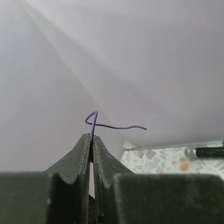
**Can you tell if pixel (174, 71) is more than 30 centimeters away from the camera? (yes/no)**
yes

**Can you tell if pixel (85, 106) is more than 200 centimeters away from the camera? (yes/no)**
no

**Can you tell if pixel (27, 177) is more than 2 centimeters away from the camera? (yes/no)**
yes

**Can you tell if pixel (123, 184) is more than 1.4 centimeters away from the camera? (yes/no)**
yes

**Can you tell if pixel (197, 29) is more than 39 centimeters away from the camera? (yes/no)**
yes

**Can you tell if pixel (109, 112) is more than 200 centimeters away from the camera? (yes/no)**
no

